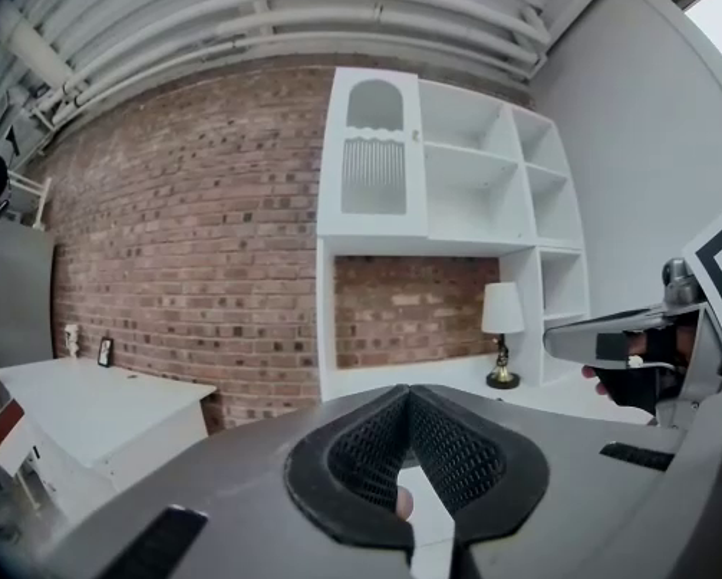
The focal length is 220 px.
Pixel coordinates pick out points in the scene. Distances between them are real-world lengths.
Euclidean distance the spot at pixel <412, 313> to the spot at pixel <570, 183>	0.898 metres
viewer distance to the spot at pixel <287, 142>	0.884 metres
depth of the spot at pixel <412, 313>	0.864 metres
